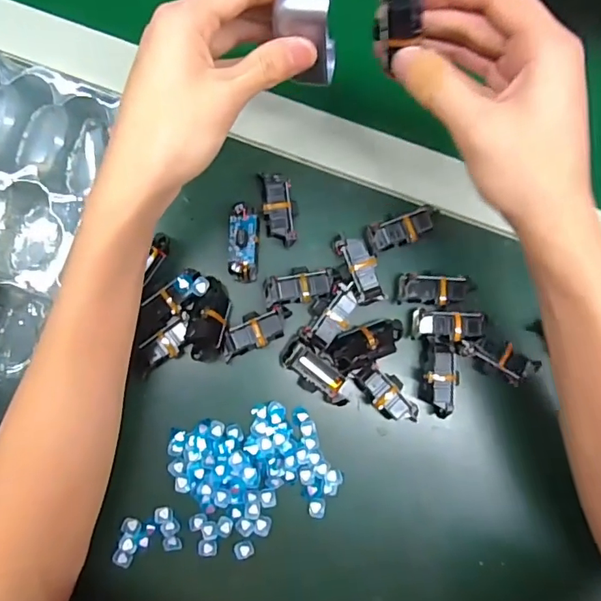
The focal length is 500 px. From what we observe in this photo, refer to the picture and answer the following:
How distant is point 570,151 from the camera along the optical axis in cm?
25.5

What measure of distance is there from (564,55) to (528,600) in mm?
341

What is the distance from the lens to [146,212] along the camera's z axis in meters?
0.248

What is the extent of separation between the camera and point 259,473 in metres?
0.345

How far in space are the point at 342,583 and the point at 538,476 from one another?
0.157 metres

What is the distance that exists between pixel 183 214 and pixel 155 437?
0.527ft

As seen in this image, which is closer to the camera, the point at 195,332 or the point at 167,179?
the point at 167,179

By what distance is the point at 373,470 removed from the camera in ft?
1.192

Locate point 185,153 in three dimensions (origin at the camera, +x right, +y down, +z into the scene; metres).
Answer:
(-0.059, -0.074, 0.246)

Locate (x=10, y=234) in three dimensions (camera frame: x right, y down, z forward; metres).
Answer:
(-0.208, -0.047, 0.340)

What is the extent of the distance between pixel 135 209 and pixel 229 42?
0.398ft

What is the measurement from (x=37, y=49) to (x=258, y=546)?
0.398 metres

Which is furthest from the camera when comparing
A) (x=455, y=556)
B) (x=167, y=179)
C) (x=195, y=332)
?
(x=455, y=556)

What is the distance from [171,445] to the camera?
0.343 m

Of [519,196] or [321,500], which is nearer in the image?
[519,196]

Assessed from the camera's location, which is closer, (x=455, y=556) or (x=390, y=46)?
(x=390, y=46)

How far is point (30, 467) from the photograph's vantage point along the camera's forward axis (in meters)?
0.259

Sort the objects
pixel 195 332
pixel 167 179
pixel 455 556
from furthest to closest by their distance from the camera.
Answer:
pixel 455 556 > pixel 195 332 > pixel 167 179

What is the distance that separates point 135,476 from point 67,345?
0.133 metres

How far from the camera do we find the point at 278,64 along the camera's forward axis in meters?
0.258

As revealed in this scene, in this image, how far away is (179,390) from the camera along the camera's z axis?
35.1cm

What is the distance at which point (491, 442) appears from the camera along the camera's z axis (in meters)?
0.375

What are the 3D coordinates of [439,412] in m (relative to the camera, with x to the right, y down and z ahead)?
(0.096, 0.079, 0.365)
